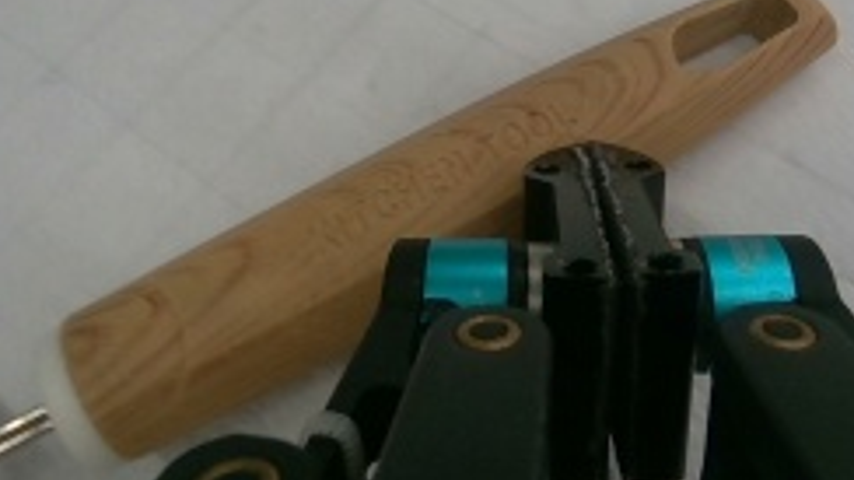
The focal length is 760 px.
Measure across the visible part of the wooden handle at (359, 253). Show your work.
Physical span ≈ 12.4 cm
Edges: (77, 402), (823, 8)
Span in the image = √((823 − 77)² + (402 − 8)²) = 844 px
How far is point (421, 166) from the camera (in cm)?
9.7
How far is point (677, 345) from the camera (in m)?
0.075
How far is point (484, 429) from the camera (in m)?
0.056
